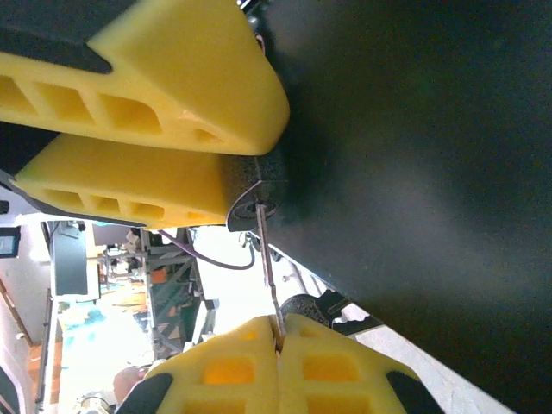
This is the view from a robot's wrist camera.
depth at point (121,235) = 3797mm.
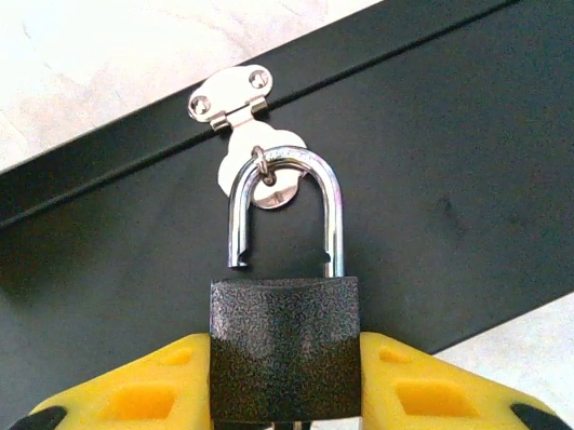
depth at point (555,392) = 255mm.
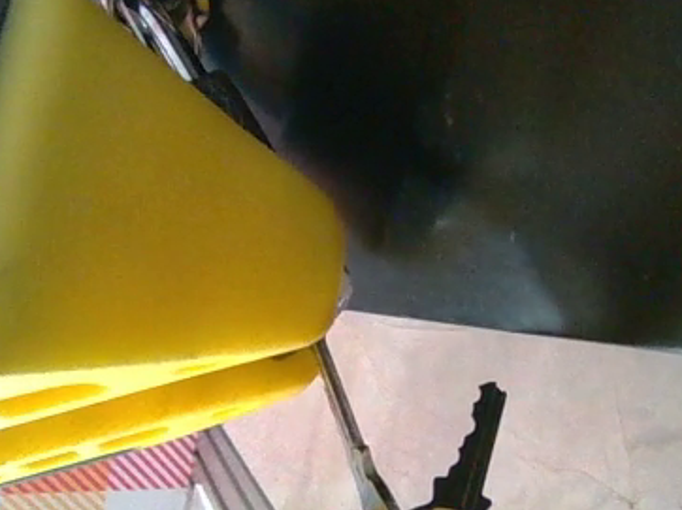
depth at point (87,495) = 661mm.
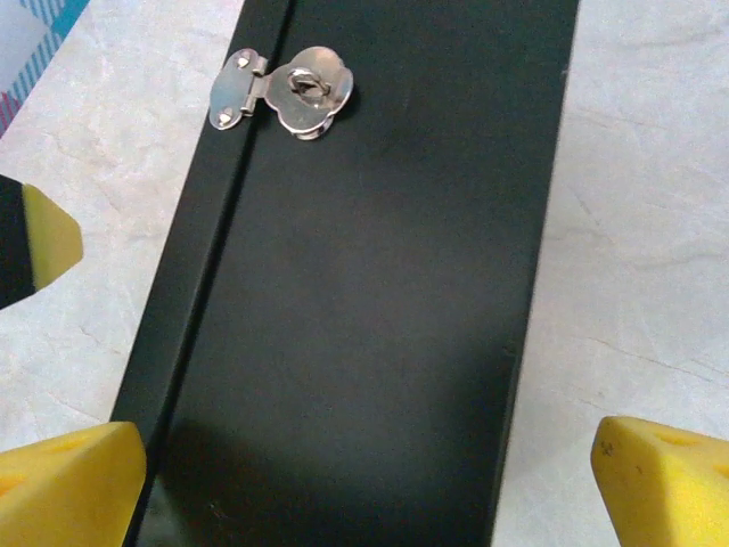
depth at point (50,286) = 371mm.
